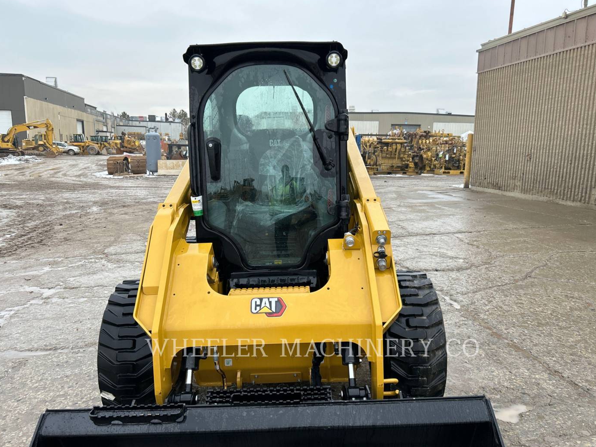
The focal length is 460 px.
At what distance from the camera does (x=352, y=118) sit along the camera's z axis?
57.0 m

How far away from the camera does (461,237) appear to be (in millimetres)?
8938

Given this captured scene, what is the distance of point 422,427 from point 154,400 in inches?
65.1

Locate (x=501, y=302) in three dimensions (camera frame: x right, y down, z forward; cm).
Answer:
(236, 92, 527)

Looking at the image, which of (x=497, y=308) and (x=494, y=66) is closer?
(x=497, y=308)

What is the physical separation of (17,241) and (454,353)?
8564 mm

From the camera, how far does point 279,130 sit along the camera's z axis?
3.20 m

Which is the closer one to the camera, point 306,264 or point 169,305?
point 169,305

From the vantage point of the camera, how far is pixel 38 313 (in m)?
5.16

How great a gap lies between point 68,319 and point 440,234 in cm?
689

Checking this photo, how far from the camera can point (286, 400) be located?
7.90ft

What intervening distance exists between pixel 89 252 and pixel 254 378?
20.3ft

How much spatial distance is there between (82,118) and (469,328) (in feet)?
265

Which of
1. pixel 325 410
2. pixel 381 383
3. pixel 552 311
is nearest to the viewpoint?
pixel 325 410

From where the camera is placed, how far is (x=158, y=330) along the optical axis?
256 cm

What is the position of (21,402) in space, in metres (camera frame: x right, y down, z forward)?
(-2.04, 1.32, 3.39)

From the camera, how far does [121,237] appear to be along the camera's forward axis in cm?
931

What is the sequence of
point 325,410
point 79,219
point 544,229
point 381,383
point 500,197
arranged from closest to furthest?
point 325,410 < point 381,383 < point 544,229 < point 79,219 < point 500,197

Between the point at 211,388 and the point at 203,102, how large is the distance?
2.06m

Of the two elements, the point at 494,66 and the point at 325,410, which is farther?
the point at 494,66

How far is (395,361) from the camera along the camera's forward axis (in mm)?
2703

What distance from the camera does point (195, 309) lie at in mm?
2716

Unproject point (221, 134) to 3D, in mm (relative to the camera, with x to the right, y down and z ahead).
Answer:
(-525, -615, 3174)
